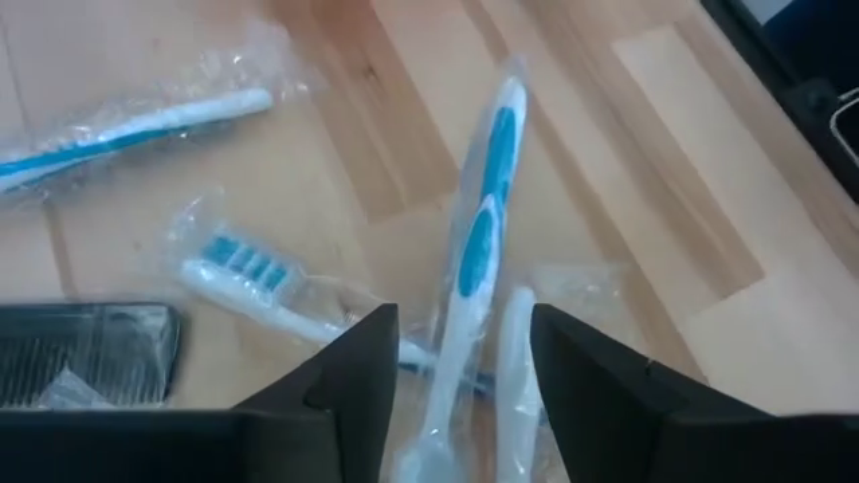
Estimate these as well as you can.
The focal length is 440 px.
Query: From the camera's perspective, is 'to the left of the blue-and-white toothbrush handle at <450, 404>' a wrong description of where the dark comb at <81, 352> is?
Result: No
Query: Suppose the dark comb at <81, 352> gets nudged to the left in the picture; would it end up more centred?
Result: No
